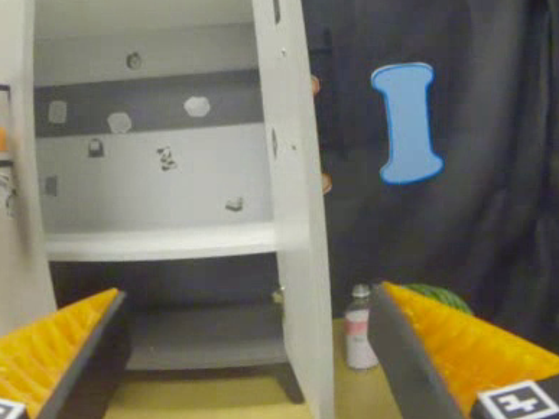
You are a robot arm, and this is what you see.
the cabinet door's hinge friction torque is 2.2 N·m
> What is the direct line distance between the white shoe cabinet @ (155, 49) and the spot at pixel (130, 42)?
~5.7 centimetres
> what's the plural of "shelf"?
shelves
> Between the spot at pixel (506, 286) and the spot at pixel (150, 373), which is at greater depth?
the spot at pixel (506, 286)
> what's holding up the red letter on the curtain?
the letter on the curtain is blue, not red, and you can't see what's holding it up.
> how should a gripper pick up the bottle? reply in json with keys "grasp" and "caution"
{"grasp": "close gently around the sides of the body", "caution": "keep it upright and don't squeeze too hard"}
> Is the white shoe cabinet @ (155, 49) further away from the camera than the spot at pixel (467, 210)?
nope
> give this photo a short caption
open white cabinet by a dark curtain
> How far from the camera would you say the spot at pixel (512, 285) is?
~121.9 centimetres
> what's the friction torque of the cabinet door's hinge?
it's 2.2 N·m.
